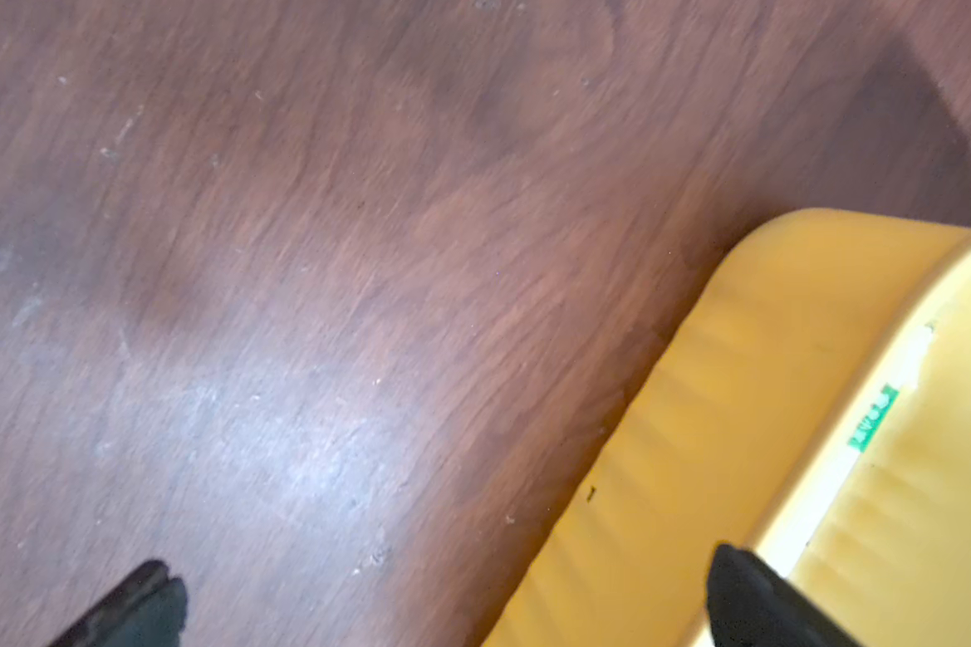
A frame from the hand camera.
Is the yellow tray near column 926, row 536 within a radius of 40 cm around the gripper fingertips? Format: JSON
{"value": true}
